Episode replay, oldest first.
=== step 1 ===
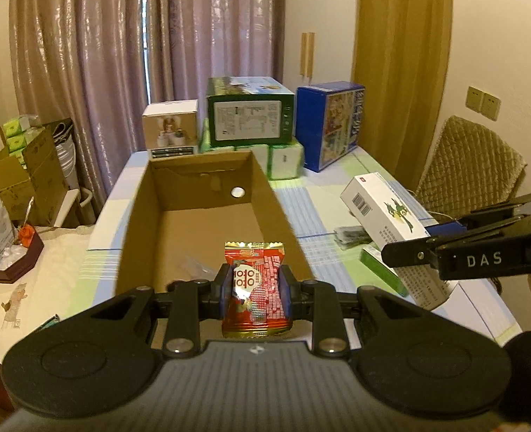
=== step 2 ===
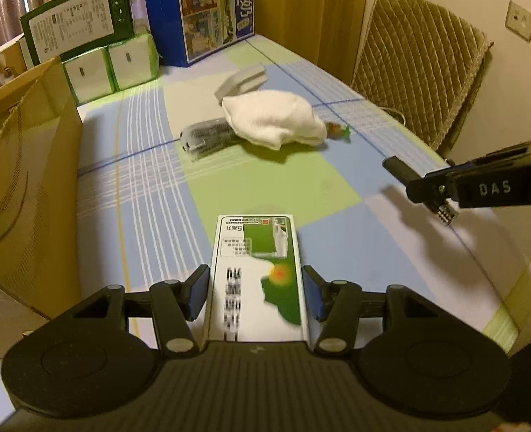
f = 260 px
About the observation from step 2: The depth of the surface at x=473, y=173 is 10.8 cm.
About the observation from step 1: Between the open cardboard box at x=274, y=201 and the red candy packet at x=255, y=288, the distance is 25.5 cm.
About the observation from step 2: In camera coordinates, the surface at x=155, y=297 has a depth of 8.6 cm.
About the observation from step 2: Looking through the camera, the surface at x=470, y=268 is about 19.4 cm away.
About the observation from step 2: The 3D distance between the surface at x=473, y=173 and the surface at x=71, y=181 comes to 35.1 cm.
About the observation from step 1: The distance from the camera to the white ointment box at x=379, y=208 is 19.1 cm.
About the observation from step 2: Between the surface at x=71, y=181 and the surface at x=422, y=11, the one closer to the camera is the surface at x=71, y=181.
